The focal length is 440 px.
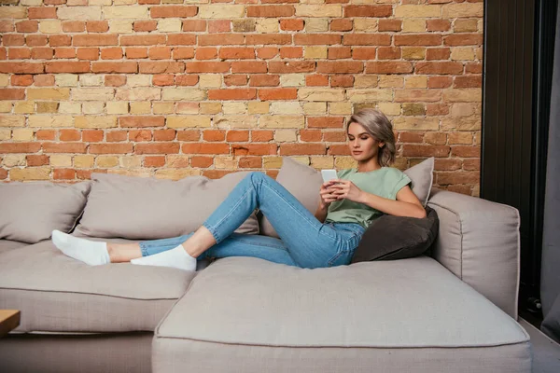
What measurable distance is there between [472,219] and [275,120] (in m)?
1.36

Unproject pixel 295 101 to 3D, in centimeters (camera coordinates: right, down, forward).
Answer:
(9, -51, 260)

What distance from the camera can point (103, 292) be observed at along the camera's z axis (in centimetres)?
145

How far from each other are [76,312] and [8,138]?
5.61ft

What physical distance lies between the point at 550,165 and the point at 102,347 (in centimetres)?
195

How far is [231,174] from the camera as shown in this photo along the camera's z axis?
2.30m

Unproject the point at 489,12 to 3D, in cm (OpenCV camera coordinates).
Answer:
(120, -100, 250)

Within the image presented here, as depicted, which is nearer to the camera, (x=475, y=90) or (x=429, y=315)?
(x=429, y=315)

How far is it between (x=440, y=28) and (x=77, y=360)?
247 centimetres

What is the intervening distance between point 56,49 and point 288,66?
1395 millimetres

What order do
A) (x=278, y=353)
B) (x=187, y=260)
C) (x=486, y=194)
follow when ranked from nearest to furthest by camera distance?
(x=278, y=353)
(x=187, y=260)
(x=486, y=194)

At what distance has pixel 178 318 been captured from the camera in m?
1.16

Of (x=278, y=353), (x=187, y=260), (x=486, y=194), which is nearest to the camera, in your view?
(x=278, y=353)

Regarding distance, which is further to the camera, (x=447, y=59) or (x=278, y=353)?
(x=447, y=59)

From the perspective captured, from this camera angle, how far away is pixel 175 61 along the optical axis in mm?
2602

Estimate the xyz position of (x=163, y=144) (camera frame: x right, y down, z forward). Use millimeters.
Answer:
(-702, -257, 2641)

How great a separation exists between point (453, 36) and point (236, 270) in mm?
1947

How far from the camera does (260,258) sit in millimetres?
1829

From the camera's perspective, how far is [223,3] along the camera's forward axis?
2.57 meters

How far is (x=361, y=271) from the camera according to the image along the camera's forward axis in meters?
1.47

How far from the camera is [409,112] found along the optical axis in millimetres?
2584

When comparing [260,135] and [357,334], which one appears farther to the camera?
[260,135]

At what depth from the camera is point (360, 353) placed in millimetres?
1080
